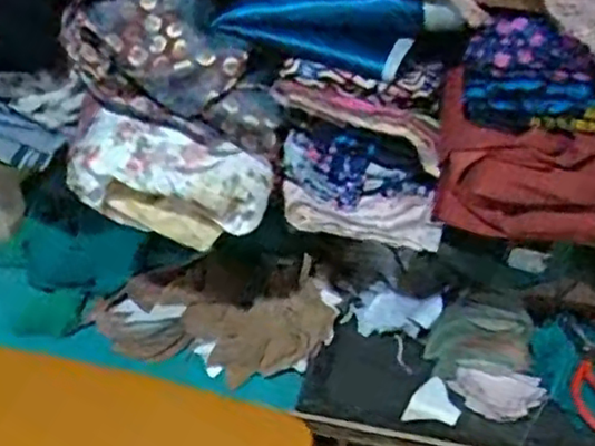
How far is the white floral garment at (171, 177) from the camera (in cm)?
79.4
